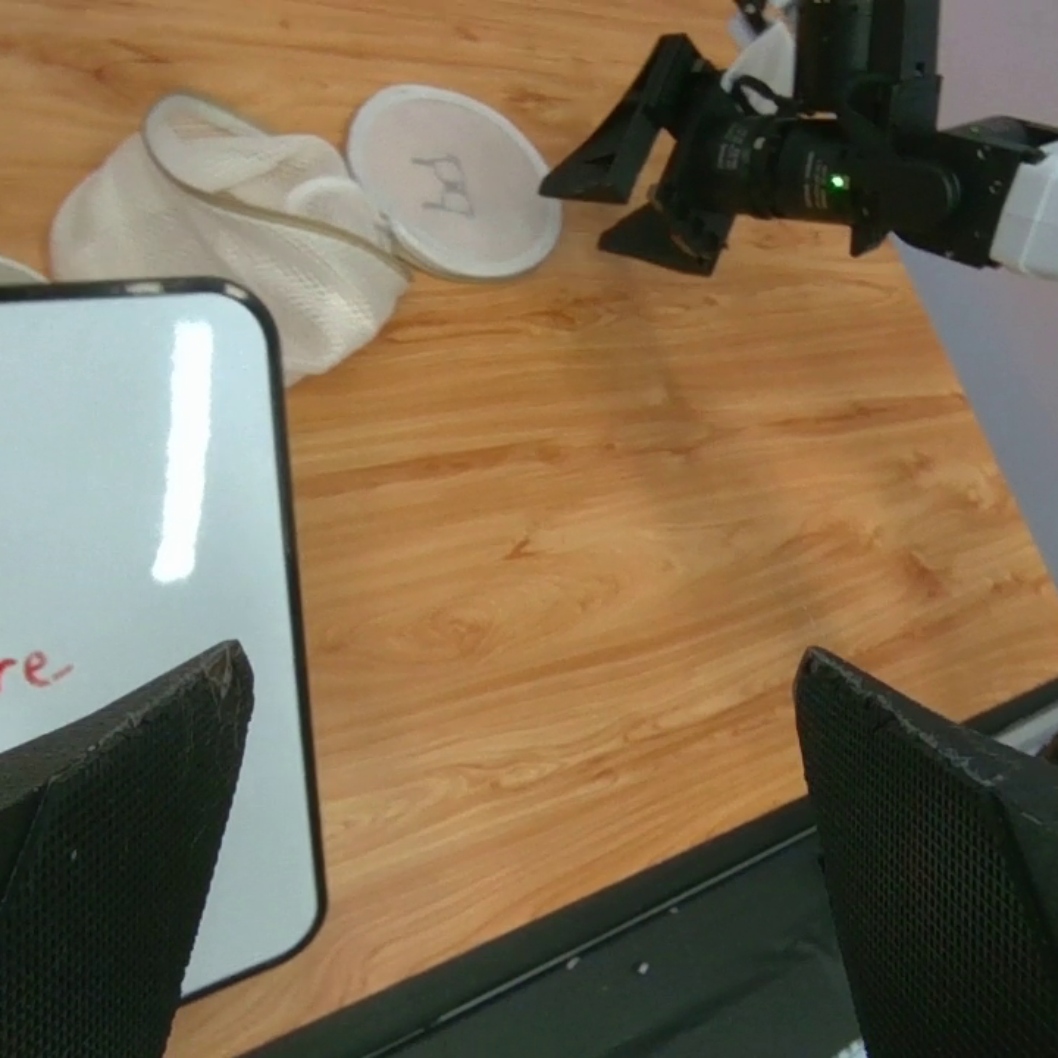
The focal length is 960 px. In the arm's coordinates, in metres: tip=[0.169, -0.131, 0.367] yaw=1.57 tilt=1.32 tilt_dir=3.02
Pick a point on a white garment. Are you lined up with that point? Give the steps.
White garment: pixel (222, 200)
Where the gripper would land if lowered straight down: (186, 855)
Offset right in the image ≈ -0.040 m (measured in the arm's xy plane; from this camera angle, the point appears right of the landing spot)
Offset up in the image ≈ 0.316 m
Image right, in the arm's axes = (cos(yaw), sin(yaw)) = (cos(1.57), sin(1.57)) = (0.001, 1.000)
Image up, in the arm's axes = (-sin(yaw), cos(yaw)) = (-1.000, 0.001)
Move = offset right · image right + offset up · image up = -0.040 · (0.001, 1.000) + 0.316 · (-1.000, 0.001) = (-0.316, -0.040) m
Goal = tip + move = (0.169, -0.131) + (-0.316, -0.040) = (-0.147, -0.171) m
Length of the move = √((-0.316)² + (-0.040)²) = 0.319 m
Lined up (within 0.02 m)? 0.319 ≥ 0.02, so no
